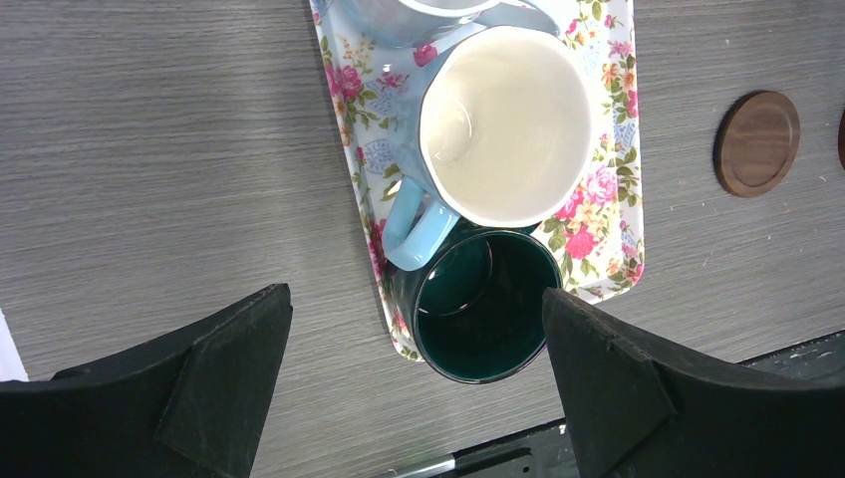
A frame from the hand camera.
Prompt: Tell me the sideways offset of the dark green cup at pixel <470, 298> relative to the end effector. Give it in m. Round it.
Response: Right 0.04 m

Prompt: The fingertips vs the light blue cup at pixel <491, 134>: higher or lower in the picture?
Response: Lower

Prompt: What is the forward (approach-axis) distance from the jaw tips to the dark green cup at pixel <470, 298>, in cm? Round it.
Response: Around 8 cm

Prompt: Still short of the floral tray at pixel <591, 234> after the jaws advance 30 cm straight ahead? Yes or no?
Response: No

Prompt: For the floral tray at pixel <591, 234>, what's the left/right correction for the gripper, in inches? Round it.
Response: Right 5 in

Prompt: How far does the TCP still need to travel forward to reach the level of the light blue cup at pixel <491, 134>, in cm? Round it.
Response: Around 13 cm

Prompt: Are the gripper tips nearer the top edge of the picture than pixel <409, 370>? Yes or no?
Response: Yes

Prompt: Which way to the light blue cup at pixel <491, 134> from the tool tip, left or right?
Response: Right

